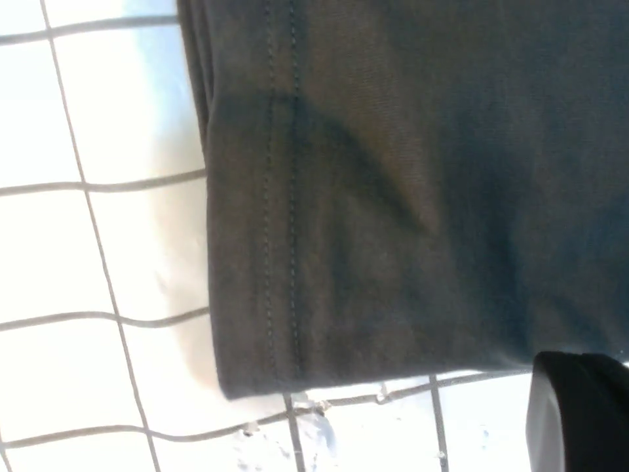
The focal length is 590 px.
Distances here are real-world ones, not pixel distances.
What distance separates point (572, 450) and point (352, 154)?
0.09 metres

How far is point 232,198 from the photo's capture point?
0.15 meters

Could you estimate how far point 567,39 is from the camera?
144 millimetres

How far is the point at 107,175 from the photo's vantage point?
167 mm

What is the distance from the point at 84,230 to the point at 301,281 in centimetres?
6.4

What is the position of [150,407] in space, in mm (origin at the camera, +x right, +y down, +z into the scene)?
(-51, 53, 188)

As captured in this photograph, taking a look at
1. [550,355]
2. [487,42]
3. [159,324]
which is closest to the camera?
[550,355]

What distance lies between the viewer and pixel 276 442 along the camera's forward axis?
0.19 meters

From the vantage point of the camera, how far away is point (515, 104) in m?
0.15

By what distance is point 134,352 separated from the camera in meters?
0.18

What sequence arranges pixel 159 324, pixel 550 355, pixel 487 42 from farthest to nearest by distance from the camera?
1. pixel 159 324
2. pixel 487 42
3. pixel 550 355

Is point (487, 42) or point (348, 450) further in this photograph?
point (348, 450)

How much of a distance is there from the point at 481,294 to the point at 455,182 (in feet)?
0.10

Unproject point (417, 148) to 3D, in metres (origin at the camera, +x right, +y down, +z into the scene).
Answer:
(0.026, -0.022, 0.150)

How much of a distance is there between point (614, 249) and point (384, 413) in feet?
0.28

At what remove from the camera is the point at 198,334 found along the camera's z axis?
0.593ft

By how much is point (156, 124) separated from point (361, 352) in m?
0.08

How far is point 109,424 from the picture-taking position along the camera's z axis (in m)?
0.19

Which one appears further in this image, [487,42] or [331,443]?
[331,443]

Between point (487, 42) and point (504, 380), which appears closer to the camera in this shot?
point (487, 42)

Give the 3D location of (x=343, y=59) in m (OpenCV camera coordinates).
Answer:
(0.007, -0.044, 0.147)

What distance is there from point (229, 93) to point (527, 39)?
75 millimetres

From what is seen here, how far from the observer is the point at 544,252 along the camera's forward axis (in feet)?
0.51
